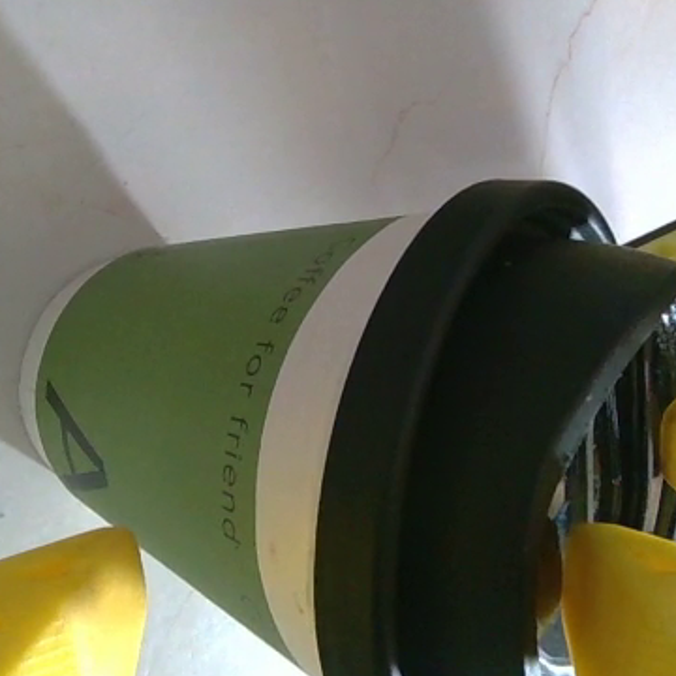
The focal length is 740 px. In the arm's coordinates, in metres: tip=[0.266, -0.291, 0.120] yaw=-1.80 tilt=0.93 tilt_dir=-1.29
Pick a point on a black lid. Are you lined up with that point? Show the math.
Black lid: pixel (487, 460)
Where the gripper would land if lowered vertically: (349, 564)
Error right in the picture ≈ 0.001 m
Error up in the picture ≈ 0.017 m
Picture right, in the arm's axes = (cos(yaw), sin(yaw)) = (cos(-1.80), sin(-1.80)) = (-0.227, -0.974)
Picture up, in the arm's axes = (-sin(yaw), cos(yaw)) = (0.974, -0.227)
Move = error right * picture right + error up * picture up = 0.001 * (-0.227, -0.974) + 0.017 * (0.974, -0.227) = (0.016, -0.005) m
Goal = tip + move = (0.266, -0.291) + (0.016, -0.005) = (0.282, -0.296) m
Length of the move = sqrt(0.016^2 + (-0.005)^2) = 0.017 m
Lined up (within 0.02 m)? 0.017 < 0.02, so yes
